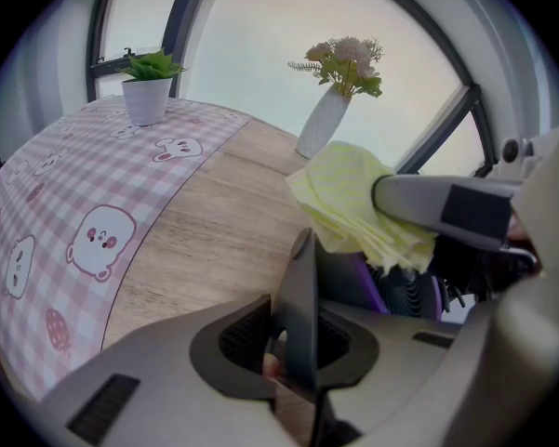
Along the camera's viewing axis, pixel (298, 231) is 18.6 cm out.
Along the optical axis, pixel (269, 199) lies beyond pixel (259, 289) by 7.8 cm.
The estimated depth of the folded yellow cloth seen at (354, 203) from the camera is 9.3 cm.
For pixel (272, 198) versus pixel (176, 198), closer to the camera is pixel (176, 198).
